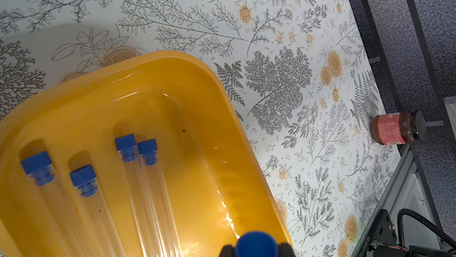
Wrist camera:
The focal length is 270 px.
the depth at the yellow tray at (157,96)? 25.8 cm
Is the jar at (400,129) small enough across to fit a 3 cm opening? (Y/N) N
Tell me how far into the scene the jar at (400,129) sits, measured from the camera. 49.1 cm
